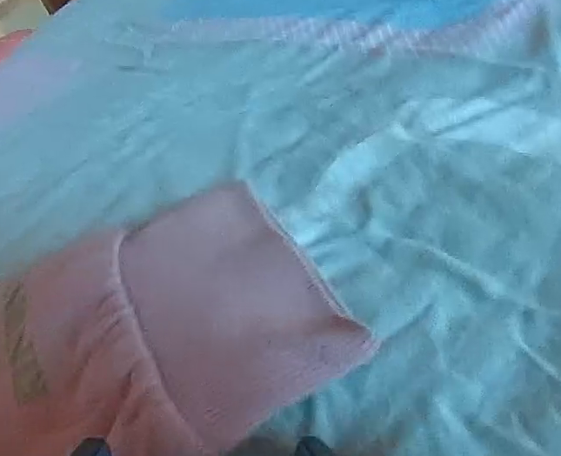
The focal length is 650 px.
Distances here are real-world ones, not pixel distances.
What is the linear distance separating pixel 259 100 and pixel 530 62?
0.112m

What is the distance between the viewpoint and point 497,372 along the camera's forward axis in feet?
0.489

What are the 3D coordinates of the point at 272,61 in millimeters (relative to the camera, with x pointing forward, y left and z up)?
(295, 3, 78)

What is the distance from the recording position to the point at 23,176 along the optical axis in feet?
0.946

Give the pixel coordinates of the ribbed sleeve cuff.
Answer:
[237, 311]

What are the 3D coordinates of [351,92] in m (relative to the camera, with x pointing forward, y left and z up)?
(0.254, -0.029, 0.054)

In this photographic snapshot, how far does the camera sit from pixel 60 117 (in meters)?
0.324

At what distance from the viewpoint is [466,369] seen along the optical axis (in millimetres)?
153

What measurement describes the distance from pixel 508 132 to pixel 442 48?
67mm

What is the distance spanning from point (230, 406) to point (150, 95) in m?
0.204

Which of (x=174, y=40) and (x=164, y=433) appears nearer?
(x=164, y=433)

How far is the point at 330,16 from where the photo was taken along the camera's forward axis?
30.8 centimetres

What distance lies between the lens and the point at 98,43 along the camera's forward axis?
1.275ft

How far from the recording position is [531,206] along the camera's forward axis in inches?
7.09

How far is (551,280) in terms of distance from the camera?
0.159 metres

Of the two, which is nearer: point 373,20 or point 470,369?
point 470,369

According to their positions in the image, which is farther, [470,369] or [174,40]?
[174,40]

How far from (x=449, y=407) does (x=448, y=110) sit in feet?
0.386
